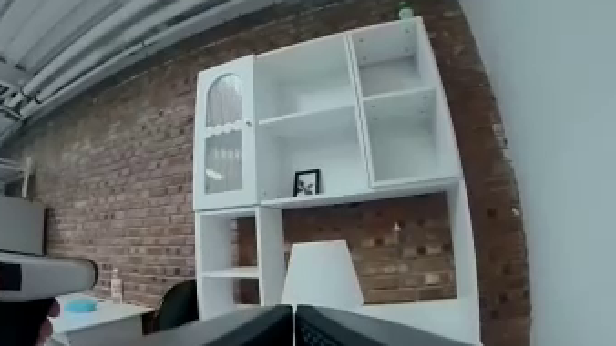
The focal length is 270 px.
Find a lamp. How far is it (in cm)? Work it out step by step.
Pixel: (323, 279)
Edge pixels: (287, 274), (356, 274)
Size in pixels = 356 - 287 = 69 px
Actual size: about 17.8 cm
Depth = focal length * actual size / size in pixels = 270 * 17.8 / 69 = 69.7 cm
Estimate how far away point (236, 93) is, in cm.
112.0
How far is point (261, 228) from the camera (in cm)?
98.3
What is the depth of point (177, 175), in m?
1.547
